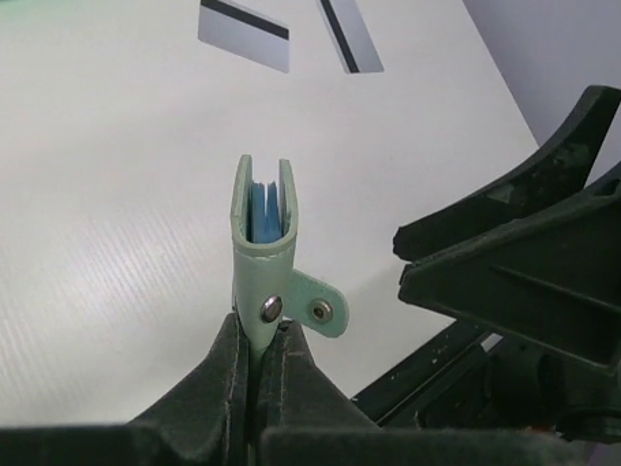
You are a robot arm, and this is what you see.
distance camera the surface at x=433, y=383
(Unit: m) 0.457 m
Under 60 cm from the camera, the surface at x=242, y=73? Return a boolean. true
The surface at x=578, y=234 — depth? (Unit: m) 0.187 m
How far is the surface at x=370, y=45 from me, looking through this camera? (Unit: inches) 21.9 in
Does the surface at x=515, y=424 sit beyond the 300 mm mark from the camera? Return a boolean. true
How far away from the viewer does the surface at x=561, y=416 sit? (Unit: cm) 39.2 cm
